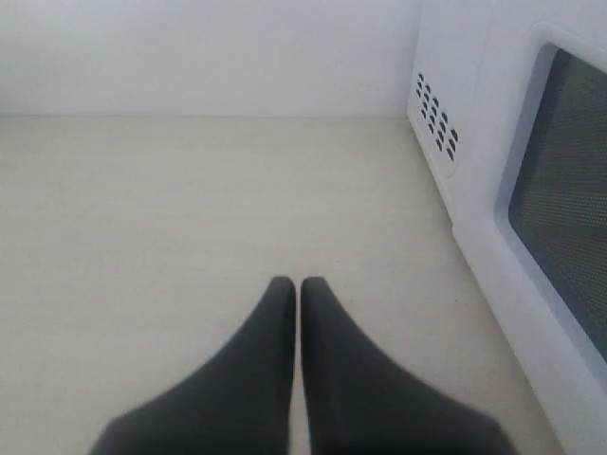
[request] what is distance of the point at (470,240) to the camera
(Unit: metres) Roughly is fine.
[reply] 0.40 metres
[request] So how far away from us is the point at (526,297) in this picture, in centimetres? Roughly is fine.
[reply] 30 centimetres
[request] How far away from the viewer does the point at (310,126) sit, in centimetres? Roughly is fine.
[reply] 68 centimetres
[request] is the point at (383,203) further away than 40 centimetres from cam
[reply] Yes
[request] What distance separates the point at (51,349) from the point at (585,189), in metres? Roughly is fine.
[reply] 0.36 metres
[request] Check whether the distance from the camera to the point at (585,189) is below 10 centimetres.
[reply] No
